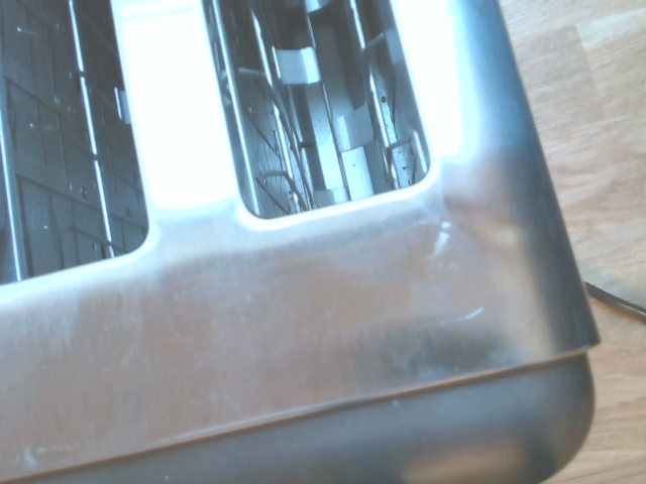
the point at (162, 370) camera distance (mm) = 137
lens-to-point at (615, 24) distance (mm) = 331
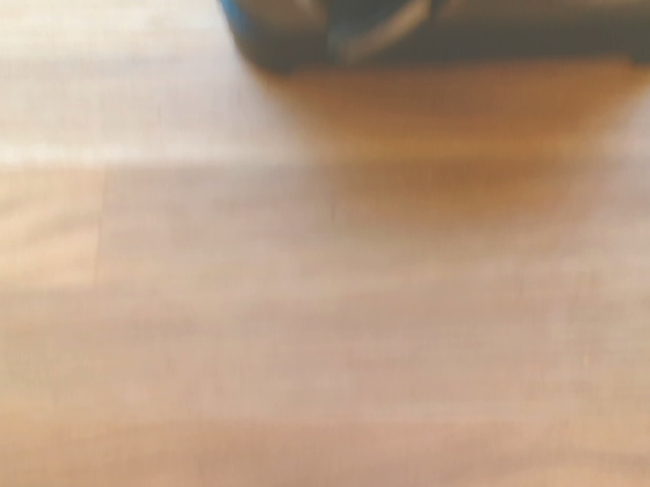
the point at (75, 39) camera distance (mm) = 341
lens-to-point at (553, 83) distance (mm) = 314
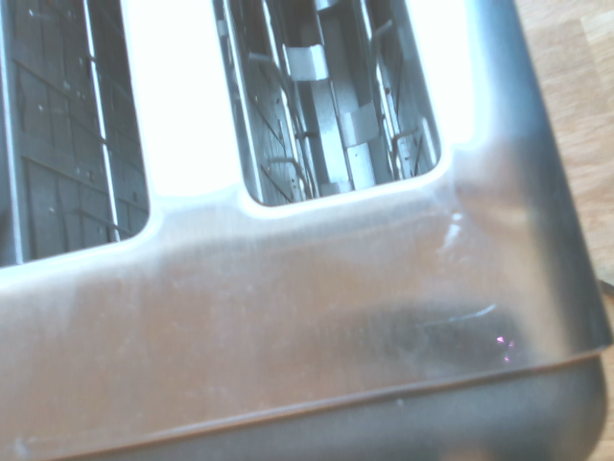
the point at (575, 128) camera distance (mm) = 313
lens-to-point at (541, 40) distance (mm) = 323
